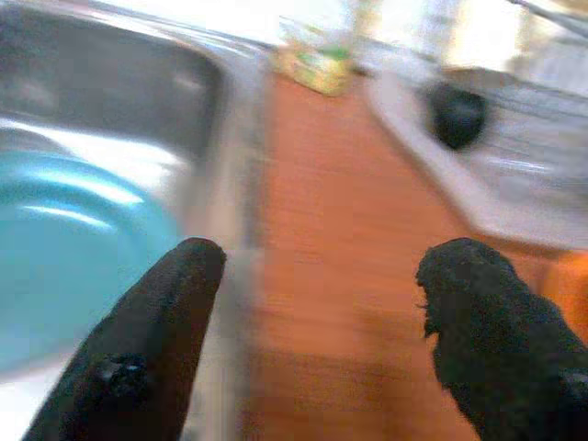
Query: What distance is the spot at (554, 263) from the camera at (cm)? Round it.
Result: around 23 cm
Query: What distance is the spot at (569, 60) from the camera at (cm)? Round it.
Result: around 48 cm
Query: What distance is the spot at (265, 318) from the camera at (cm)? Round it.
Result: around 15 cm
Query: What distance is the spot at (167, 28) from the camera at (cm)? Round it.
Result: around 39 cm
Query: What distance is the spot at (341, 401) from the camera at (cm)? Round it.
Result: around 13 cm
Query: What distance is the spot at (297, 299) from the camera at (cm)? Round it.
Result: around 17 cm
